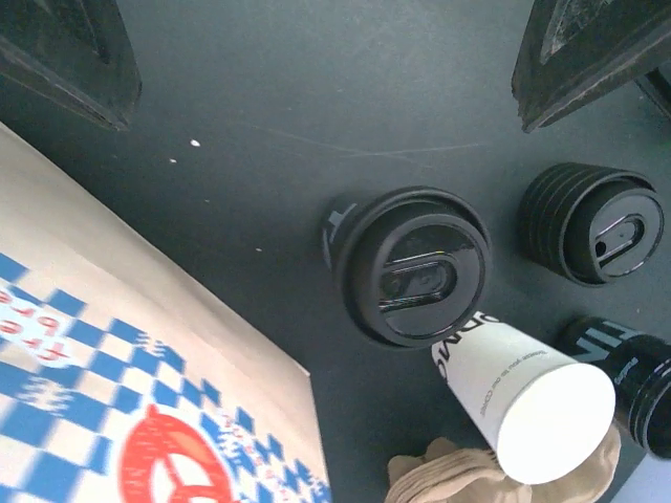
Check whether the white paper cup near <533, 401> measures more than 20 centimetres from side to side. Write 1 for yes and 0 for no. 0
